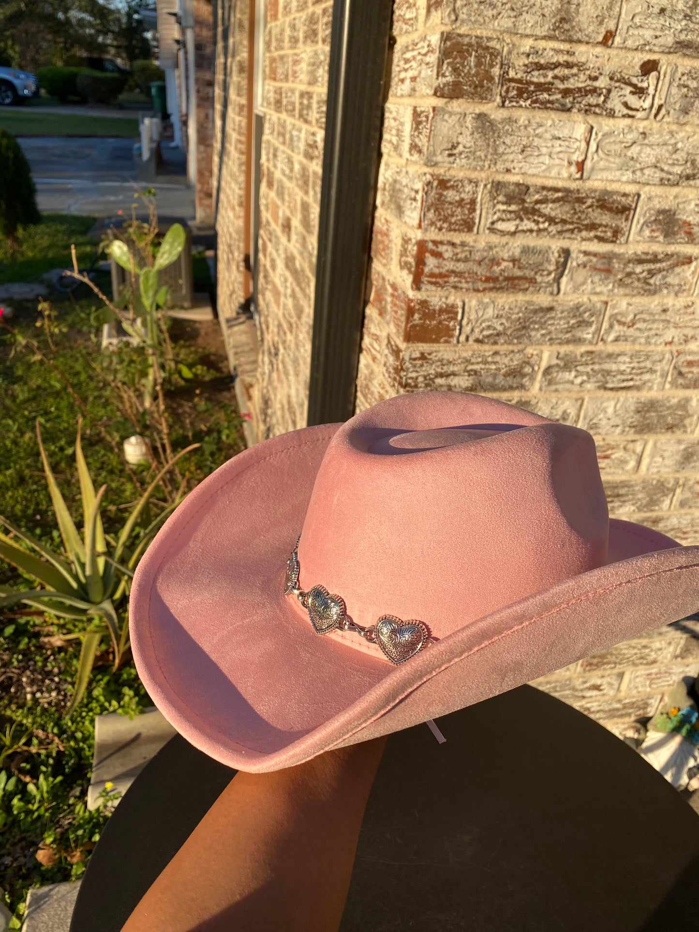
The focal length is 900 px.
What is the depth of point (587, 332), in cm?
125.5
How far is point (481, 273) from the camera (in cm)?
117.9
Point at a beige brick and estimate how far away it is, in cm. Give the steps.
Location: (507, 142)
Opposite edges: (429, 135), (585, 150)
Size in pixels = sqrt((585 - 429)^2 + (150 - 135)^2) = 157 px
Physical size: about 19.5 cm
Depth = focal length * physical size / size in pixels = 900 * 19.5 / 157 = 111.8 cm
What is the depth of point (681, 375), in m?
1.321
